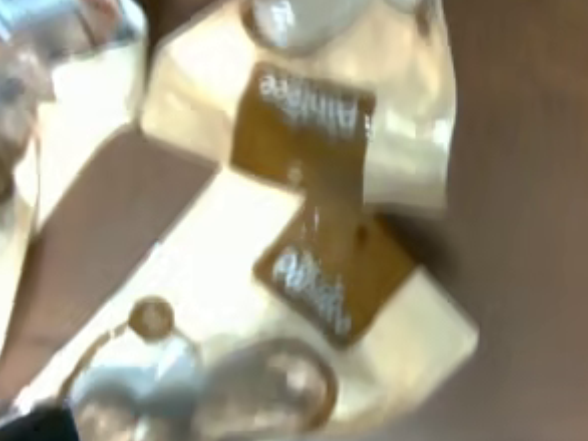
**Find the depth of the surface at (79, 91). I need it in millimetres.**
Its depth is about 299 millimetres.

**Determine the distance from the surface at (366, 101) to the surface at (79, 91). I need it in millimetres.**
It comes to 139 millimetres.

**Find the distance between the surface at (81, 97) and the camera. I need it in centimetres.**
About 30.2 centimetres from the camera.

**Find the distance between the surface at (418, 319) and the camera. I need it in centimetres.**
The camera is 32.8 centimetres from the surface at (418, 319).

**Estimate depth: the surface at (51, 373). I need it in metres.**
It's about 0.356 metres away.

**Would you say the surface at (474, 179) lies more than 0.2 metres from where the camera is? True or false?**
true

